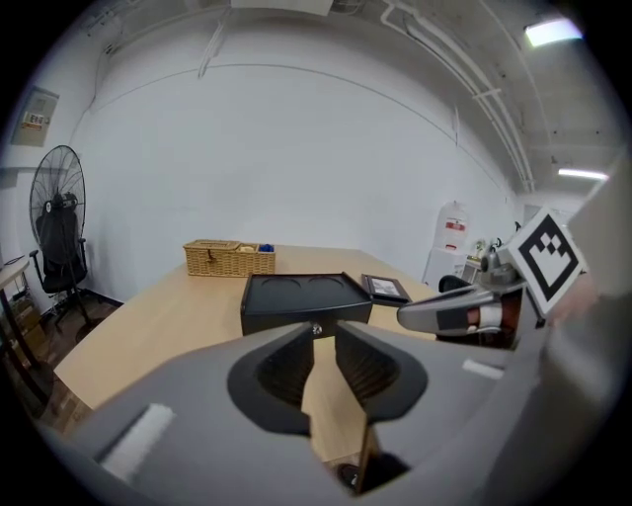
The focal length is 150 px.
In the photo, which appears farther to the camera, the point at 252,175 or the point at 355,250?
the point at 355,250

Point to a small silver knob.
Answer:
(316, 329)

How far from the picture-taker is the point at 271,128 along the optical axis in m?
0.787

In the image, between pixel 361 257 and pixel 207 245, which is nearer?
pixel 207 245

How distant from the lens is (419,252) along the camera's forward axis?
1343 mm

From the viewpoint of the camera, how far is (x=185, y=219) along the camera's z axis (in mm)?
796

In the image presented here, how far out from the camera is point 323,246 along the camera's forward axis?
1074mm

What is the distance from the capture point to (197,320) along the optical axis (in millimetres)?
234

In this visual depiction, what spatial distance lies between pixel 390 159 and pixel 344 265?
3.244 feet

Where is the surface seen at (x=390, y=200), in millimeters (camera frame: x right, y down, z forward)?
(596, -425, 1114)

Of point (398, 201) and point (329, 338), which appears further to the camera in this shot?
point (398, 201)

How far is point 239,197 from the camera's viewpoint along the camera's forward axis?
0.856m

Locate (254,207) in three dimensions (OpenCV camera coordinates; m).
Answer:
(-0.407, -0.289, 0.894)

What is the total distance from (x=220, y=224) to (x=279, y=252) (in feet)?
1.513

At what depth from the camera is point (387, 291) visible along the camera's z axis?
0.441 meters

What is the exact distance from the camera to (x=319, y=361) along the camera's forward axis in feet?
0.669

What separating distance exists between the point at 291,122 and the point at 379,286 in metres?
1.106

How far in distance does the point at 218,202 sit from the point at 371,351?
107.8cm
